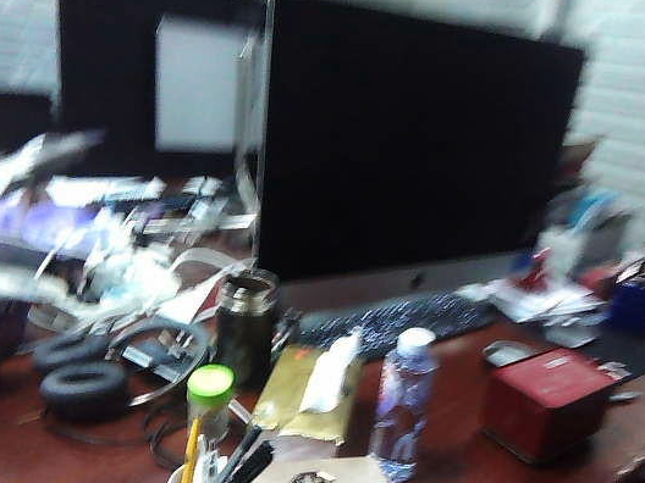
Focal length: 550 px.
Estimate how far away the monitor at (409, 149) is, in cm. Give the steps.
Actual size ~ 37.8 cm
Edges: (391, 267), (430, 21)
Apparent size = sqrt((430 - 391)**2 + (267 - 21)**2) = 249 px
Distance = focal length * actual size / apparent size = 550 * 37.8 / 249 = 83.5 cm
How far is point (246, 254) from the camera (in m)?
1.290
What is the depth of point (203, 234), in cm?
136.1
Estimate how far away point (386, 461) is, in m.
0.648
